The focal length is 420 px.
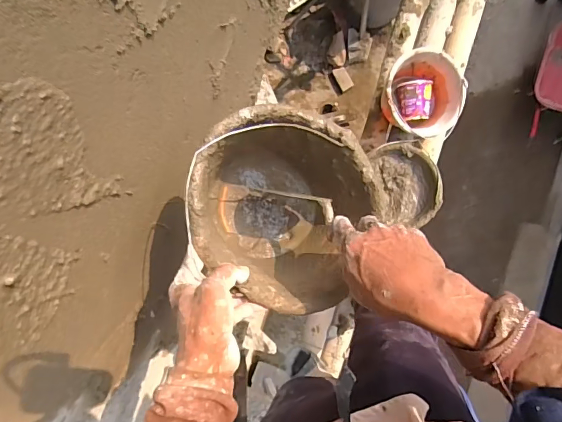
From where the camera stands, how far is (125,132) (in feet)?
1.512

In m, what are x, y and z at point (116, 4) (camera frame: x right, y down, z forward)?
(-0.147, -0.184, 0.374)

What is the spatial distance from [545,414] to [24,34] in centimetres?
37.4

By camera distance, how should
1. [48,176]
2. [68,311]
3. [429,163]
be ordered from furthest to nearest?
1. [429,163]
2. [68,311]
3. [48,176]

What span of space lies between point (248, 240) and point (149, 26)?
0.339 meters

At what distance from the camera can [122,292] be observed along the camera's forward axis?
1.924 feet

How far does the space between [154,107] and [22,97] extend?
21.4 centimetres

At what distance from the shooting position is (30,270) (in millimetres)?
377

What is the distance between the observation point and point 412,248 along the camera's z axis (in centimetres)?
41.4

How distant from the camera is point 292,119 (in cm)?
49.3

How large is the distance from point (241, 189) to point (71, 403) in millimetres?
367

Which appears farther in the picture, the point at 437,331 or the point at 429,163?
the point at 429,163

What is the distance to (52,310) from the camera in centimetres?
43.1

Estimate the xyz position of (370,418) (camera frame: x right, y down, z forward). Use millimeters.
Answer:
(105, 244, 491)

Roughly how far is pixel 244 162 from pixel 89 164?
0.908 ft

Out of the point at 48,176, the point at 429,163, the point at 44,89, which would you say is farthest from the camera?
the point at 429,163

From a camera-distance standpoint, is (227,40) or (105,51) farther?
(227,40)

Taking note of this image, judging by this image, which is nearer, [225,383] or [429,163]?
[225,383]

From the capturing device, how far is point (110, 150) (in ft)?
1.452

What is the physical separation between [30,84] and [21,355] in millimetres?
258

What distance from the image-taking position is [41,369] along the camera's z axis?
44.9 centimetres

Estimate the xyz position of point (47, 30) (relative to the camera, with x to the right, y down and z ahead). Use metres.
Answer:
(-0.172, -0.133, 0.310)

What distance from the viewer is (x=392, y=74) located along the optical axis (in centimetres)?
116.5
